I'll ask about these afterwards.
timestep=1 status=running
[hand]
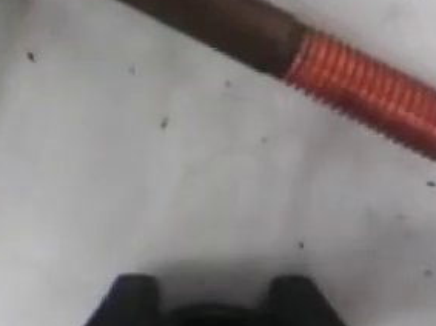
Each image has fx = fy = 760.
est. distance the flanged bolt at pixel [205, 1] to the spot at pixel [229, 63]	1.4 cm
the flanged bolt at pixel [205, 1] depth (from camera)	10.2 cm
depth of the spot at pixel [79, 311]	12.6 cm
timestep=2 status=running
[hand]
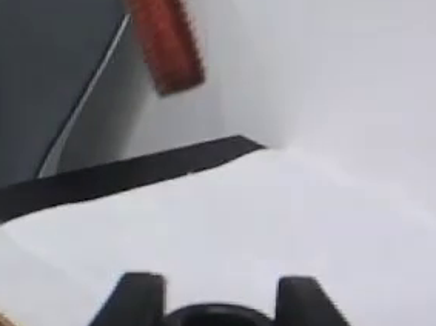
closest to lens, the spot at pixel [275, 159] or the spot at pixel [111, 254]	The spot at pixel [111, 254]
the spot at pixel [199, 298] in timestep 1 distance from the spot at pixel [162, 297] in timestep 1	0.6 cm
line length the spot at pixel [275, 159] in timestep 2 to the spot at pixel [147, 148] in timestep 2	24.7 cm
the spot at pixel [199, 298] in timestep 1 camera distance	12.4 cm
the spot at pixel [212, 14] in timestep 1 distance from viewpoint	10.2 cm
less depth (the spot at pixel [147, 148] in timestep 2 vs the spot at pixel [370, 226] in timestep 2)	The spot at pixel [370, 226] in timestep 2
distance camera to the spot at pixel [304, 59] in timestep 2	85.0 cm
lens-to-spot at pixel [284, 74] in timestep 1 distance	10.4 cm
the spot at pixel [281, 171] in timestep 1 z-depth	11.7 cm
